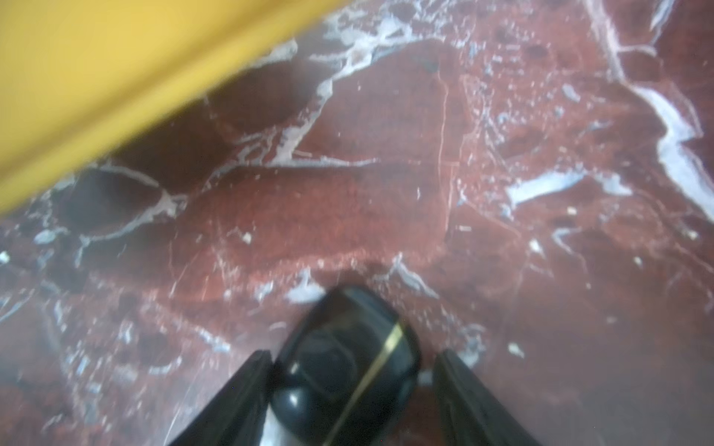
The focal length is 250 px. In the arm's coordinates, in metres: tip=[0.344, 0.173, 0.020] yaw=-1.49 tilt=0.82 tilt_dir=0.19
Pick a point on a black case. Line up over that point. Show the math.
Black case: at (340, 370)
Going straight down, the gripper lands at: (352, 362)
Gap right in the image ≈ -0.002 m
Gap up in the image ≈ -0.001 m
Image right, in the arm's axes = (cos(yaw), sin(yaw)) = (cos(-1.49), sin(-1.49)) = (0.081, -0.997)
Image up, in the arm's axes = (-sin(yaw), cos(yaw)) = (0.997, 0.081)
Move = gap right · image right + gap up · image up = -0.002 · (0.081, -0.997) + (-0.001) · (0.997, 0.081) = (-0.001, 0.002) m
New position = tip + move = (0.344, 0.173) + (-0.001, 0.002) = (0.343, 0.175) m
Distance to move = √((-0.001)² + 0.002²) = 0.002 m
Already lined up (within 0.02 m)? 0.002 < 0.02, so yes
